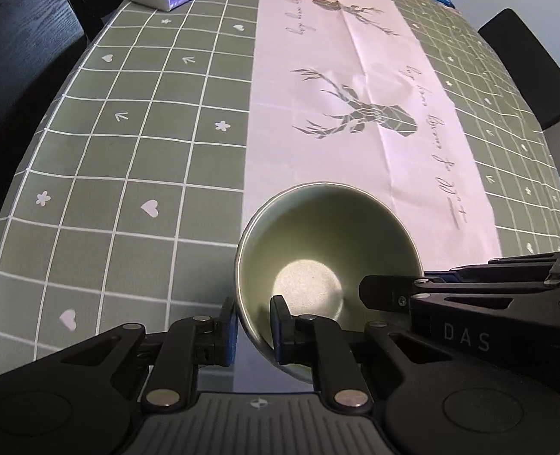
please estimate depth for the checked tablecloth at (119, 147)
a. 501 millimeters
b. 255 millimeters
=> b
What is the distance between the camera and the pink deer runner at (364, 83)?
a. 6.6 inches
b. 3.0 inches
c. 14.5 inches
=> c
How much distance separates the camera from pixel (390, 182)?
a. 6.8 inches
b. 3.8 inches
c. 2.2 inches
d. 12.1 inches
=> d
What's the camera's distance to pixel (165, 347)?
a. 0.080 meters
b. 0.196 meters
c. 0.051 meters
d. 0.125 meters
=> a
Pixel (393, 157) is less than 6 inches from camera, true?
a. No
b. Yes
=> a
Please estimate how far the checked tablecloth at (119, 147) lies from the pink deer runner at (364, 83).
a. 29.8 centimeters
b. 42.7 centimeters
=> a
